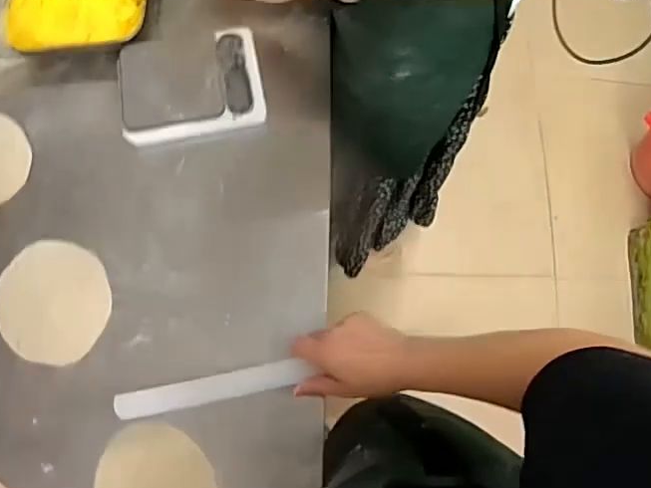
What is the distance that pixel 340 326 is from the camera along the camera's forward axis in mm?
591

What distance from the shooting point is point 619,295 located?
1.469 m

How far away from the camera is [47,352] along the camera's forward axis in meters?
0.638

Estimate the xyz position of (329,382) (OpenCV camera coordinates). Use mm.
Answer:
(5, 134, 583)

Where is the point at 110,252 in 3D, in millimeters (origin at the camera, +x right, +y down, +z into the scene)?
(-244, 12, 671)

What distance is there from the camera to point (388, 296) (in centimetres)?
147.6

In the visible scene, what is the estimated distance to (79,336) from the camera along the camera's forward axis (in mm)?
647

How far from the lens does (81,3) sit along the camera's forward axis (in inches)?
28.64

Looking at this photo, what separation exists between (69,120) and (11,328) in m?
0.267

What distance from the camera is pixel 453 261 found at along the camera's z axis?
1.494 m

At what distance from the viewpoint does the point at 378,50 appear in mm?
696

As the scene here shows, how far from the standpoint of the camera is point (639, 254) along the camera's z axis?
1452 millimetres

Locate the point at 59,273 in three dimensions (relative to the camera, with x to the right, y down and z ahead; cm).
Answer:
(-30.6, 3.7, 66.2)
